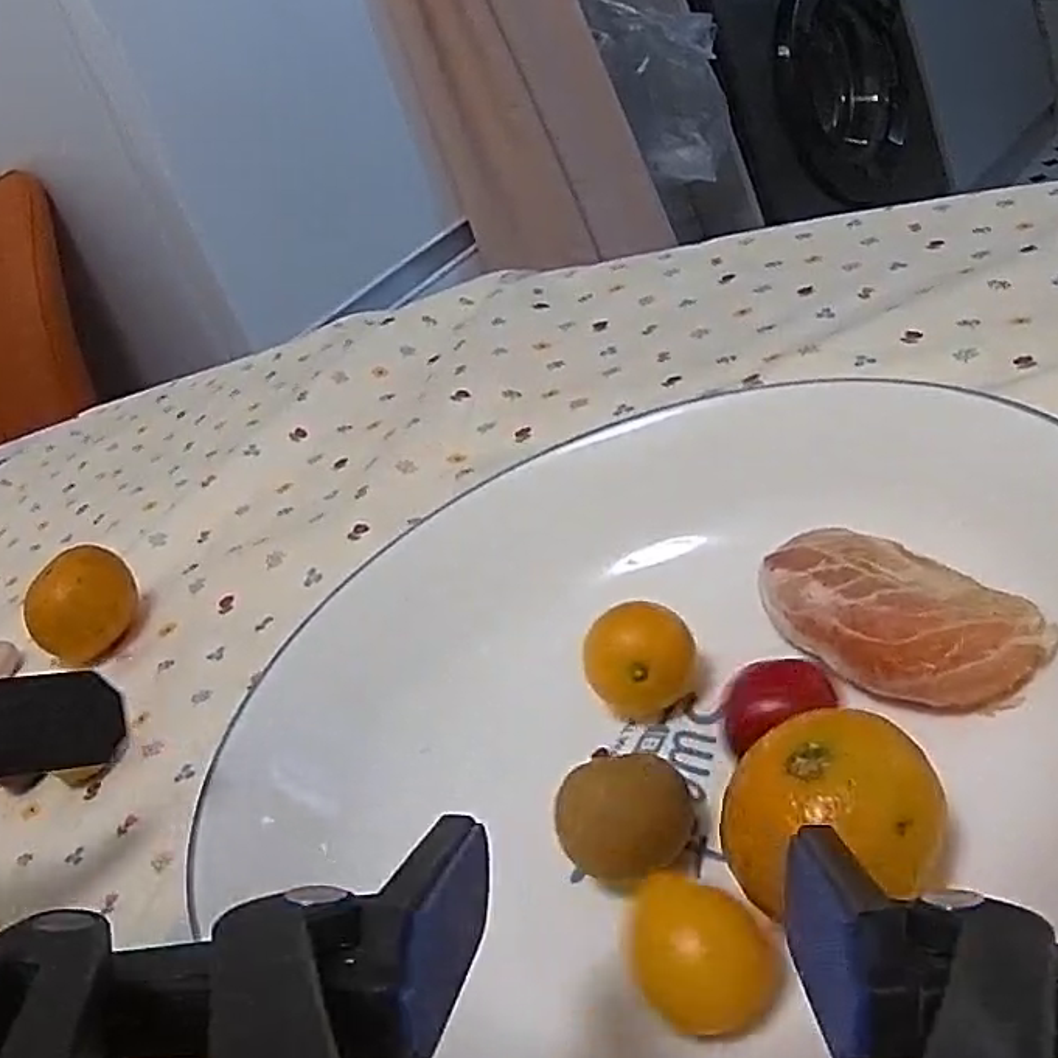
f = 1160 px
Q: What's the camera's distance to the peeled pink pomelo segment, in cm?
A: Roughly 22.7 centimetres from the viewpoint.
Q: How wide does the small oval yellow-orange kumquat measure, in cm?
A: I'd say 2.8 centimetres.
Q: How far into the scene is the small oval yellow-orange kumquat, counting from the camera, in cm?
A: Approximately 17.8 centimetres.
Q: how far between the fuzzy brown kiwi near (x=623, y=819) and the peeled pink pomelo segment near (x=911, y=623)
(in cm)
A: About 6.9 centimetres apart.
